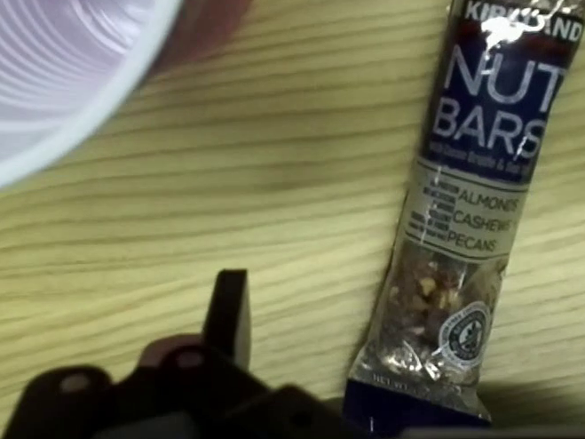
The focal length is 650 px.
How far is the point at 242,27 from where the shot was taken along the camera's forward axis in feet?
0.657

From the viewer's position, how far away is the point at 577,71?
0.191m

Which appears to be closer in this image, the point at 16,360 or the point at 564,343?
the point at 564,343

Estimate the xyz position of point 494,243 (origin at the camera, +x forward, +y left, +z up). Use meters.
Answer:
(0.187, -0.058, -0.007)

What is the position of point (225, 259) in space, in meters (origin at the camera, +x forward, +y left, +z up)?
(0.220, 0.023, -0.014)

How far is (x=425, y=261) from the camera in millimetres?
189

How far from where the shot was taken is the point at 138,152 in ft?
0.704

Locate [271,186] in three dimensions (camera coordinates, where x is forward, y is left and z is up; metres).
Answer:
(0.212, 0.007, 0.011)

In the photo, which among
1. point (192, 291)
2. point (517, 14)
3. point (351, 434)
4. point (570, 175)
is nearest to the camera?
point (351, 434)

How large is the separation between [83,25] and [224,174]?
0.201 feet

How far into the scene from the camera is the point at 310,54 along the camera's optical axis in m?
0.200

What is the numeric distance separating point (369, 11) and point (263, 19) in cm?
3.2

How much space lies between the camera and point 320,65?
0.200 m

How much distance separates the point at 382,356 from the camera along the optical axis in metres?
0.203

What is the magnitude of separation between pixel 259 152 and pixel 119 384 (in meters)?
0.108

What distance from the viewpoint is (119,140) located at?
0.214 metres

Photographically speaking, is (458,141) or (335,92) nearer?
(458,141)

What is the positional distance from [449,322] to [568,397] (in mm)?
60

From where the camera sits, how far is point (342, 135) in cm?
20.5

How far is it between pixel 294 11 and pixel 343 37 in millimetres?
17

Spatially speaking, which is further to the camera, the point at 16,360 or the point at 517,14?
the point at 16,360

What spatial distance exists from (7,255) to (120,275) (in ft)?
0.135

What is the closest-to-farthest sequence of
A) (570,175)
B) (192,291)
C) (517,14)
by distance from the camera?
1. (517,14)
2. (570,175)
3. (192,291)
